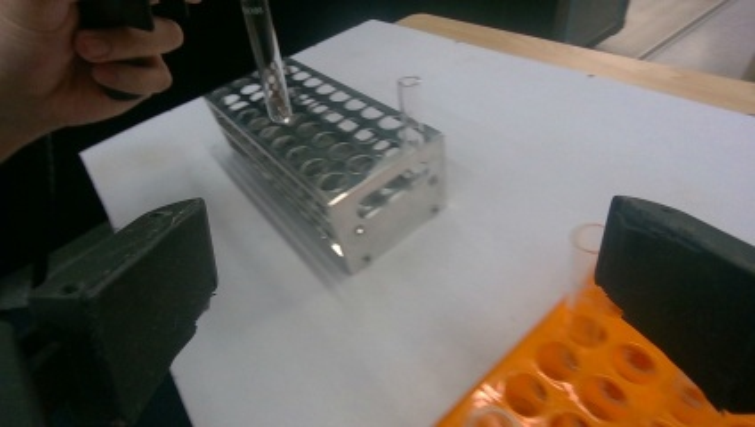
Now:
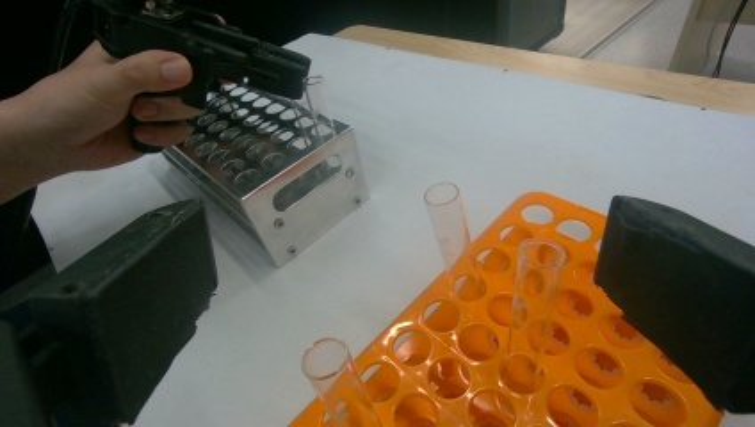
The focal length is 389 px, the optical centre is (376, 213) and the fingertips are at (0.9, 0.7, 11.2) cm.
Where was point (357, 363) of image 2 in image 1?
[463, 403]
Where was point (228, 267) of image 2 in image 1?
[298, 270]
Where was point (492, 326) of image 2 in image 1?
[618, 380]
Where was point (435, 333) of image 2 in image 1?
[553, 382]
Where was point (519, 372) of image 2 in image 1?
out of view
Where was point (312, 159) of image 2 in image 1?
[401, 165]
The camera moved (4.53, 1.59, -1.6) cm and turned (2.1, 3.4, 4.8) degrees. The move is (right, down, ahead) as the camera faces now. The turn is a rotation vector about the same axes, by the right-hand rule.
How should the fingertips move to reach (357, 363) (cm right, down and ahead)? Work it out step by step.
In image 1: (463, 403)
Lens distortion: small
Corrected for the turn = (463, 403) rotated by (-2.1, -3.4, -4.8) degrees = (457, 411)
Shift in x = 457 - 357 = 100 px
Pixels from centre = 457 - 376 = 81 px
Depth = (focal length × move right - pixels from centre × move ahead) / shift = (389 × 4.53 - 81 × (-1.6)) / 100 = (1762.17 - (-129.6)) / 100 = 1891.77 / 100 = 18.9 cm
Right of the camera = (x - centre x) × depth / focal length = (357 - 376) × 18.9 / 389 = -0.9 cm
Down from the camera = (y - centre y) × depth / focal length = (363 - 213) × 18.9 / 389 = 7.3 cm
Offset = (right, down, depth) - fingertips = (-0.9, 7.3, 18.9) - (0.9, 0.7, 11.2) = (-1.8, 6.6, 7.7) cm
Would closing now pinch that exact spot? no
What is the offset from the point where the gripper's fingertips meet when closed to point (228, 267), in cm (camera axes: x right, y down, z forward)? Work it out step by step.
In image 1: (298, 270)
Lens distortion: small
Corrected for the turn = (298, 270) rotated by (-2.1, -3.4, -4.8) degrees = (279, 293)
Shift in x = 279 - 228 = 51 px
Pixels from centre = 279 - 376 = -97 px
Depth = (focal length × move right - pixels from centre × move ahead) / shift = (389 × 4.53 - (-97) × (-1.6)) / 51 = (1762.17 - 155.2) / 51 = 1606.97 / 51 = 31.5 cm
Right of the camera = (x - centre x) × depth / focal length = (228 - 376) × 31.5 / 389 = -12.0 cm
Down from the camera = (y - centre y) × depth / focal length = (267 - 213) × 31.5 / 389 = 4.4 cm
Offset = (right, down, depth) - fingertips = (-12.0, 4.4, 31.5) - (0.9, 0.7, 11.2) = (-12.9, 3.7, 20.3) cm
Would closing now pinch that exact spot? no
